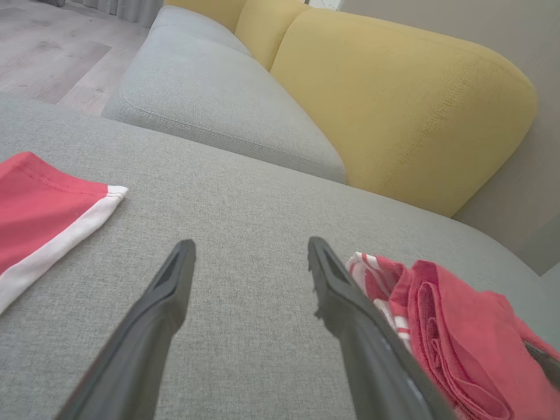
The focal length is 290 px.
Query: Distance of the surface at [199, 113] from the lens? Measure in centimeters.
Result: 56.0
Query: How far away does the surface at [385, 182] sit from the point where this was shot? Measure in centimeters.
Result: 71.5
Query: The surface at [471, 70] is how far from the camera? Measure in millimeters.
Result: 605
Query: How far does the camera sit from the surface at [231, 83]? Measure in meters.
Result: 0.756
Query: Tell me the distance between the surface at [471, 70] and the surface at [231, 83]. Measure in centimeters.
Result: 53.3
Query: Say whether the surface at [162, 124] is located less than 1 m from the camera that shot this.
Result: yes
